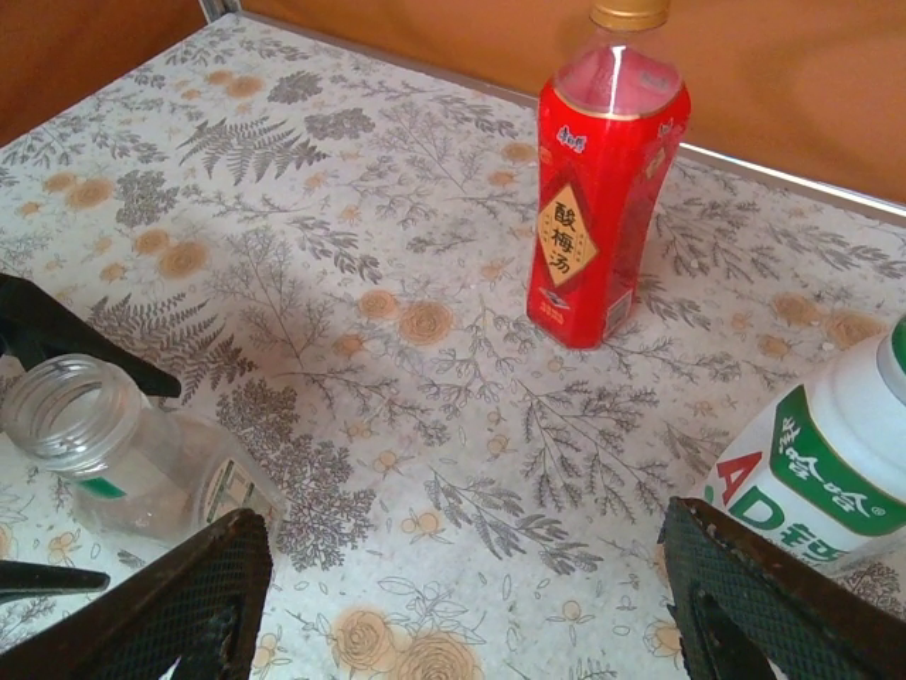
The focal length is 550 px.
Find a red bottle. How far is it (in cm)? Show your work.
Position in the image: (602, 199)
Endpoints: (540, 170), (665, 177)
Span in pixels = sqrt((665 - 540)**2 + (177 - 170)**2) = 125 px
Physical span ~ 6.2 cm
Distance = focal length * physical span / span in pixels = 550 * 6.2 / 125 = 27.3 cm
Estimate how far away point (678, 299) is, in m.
0.390
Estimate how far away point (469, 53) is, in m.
0.588
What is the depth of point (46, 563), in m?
0.315
